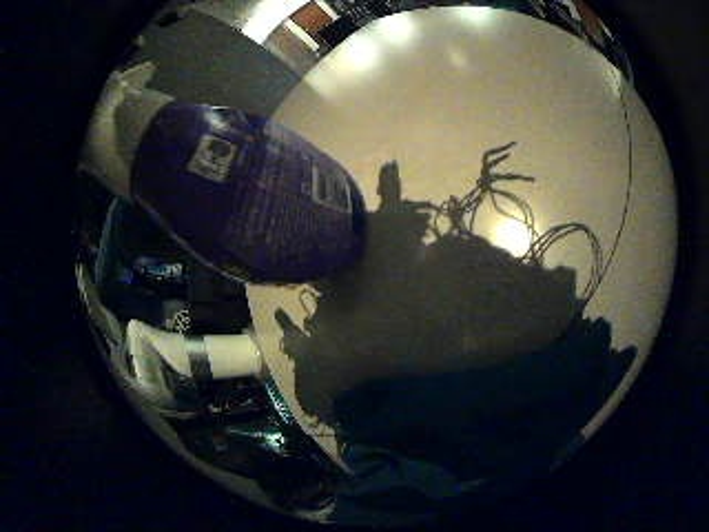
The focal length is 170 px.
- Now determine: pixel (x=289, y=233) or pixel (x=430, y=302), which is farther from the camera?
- pixel (x=430, y=302)
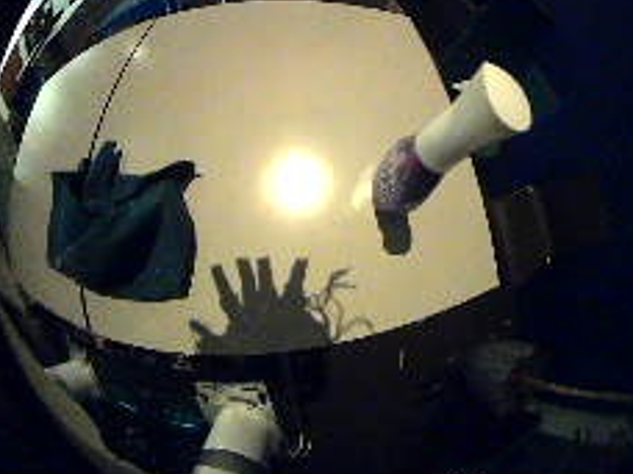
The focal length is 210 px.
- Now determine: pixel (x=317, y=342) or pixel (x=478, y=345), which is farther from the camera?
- pixel (x=478, y=345)
